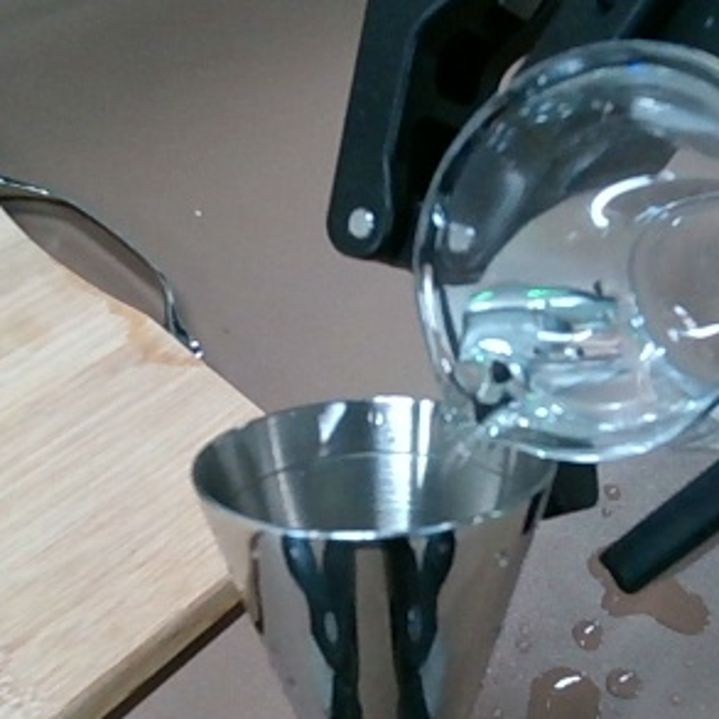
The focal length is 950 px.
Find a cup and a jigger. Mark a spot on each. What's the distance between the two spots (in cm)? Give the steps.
Cup: pixel (626, 249), depth ≈ 12.5 cm
Jigger: pixel (369, 580), depth ≈ 10.8 cm
Difference across the image ≈ 5.2 cm
Depth difference = 12.5 - 10.8 = 1.7 cm
Straight-line distance = √(difference across the image² + depth difference²) = √(5.2² + 1.7²) = 5.5 cm
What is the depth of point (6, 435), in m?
0.24
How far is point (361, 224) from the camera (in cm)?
15.0
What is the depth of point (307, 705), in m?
0.12
